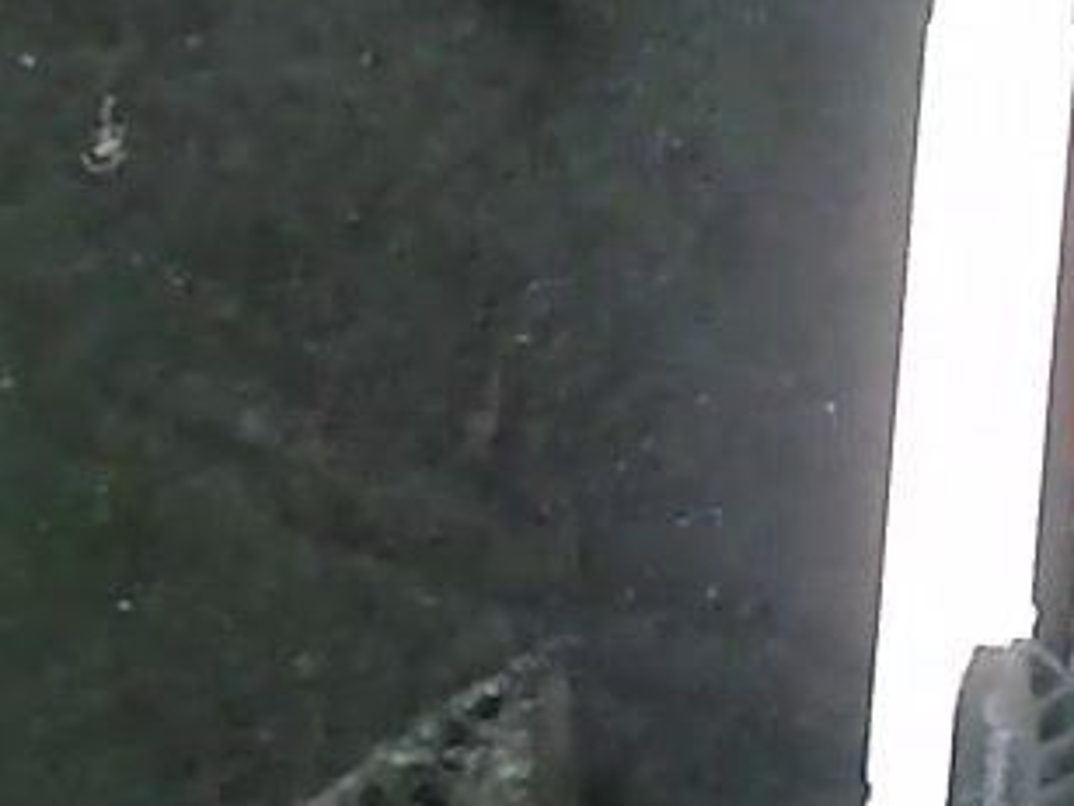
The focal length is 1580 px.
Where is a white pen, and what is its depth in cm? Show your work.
Position in the image: (974, 319)
Edge pixels: (881, 591), (1034, 603)
Span in pixels = √((1034 - 881)² + (603 - 591)²) = 153 px
Actual span ≈ 1.3 cm
Distance from the camera = focal length × actual span / span in pixels = 1580 × 1.3 / 153 = 13.4 cm
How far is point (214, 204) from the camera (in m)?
0.133
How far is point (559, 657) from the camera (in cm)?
13.7
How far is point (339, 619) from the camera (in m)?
0.135
